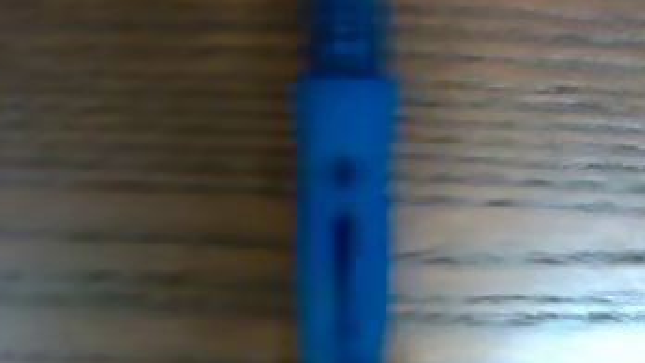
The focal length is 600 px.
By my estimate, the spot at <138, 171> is 8.0 cm from the camera.
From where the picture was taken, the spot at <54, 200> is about 8.2 cm away.
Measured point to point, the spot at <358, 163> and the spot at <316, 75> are 1.1 cm apart.
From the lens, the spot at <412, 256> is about 8.3 cm away.
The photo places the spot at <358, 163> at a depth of 7.0 cm.
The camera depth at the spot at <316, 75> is 6.9 cm.
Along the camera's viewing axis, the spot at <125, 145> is 8.0 cm out.
